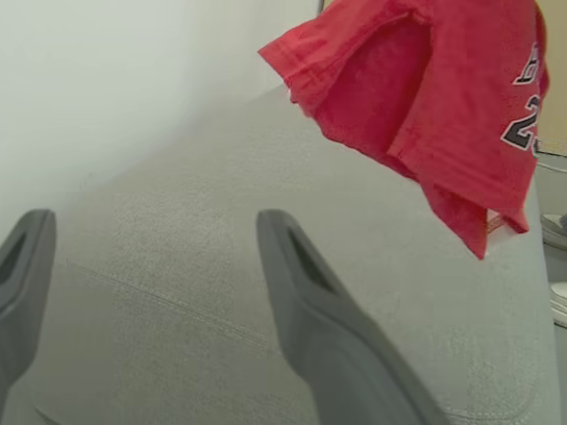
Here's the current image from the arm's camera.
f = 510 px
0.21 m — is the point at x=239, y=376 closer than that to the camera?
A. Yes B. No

B

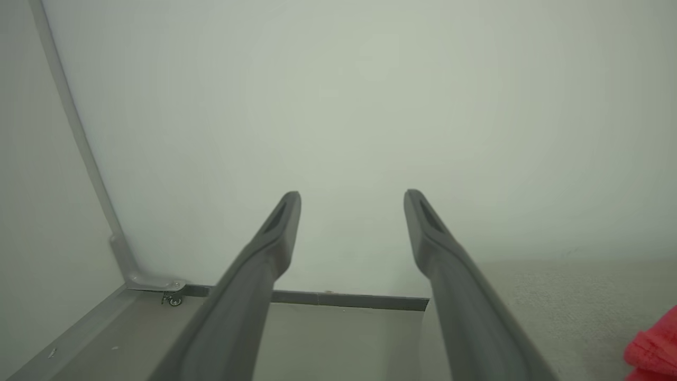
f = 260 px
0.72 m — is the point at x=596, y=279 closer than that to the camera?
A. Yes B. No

A

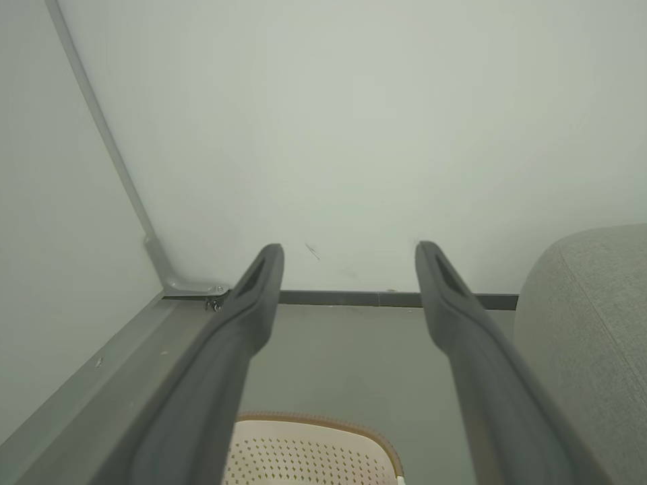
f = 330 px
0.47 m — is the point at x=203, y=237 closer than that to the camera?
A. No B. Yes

A

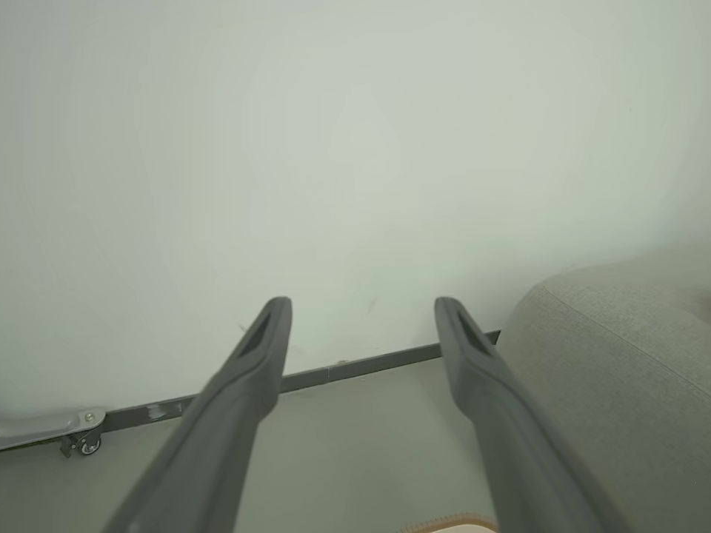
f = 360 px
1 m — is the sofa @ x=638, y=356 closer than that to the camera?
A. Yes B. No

A

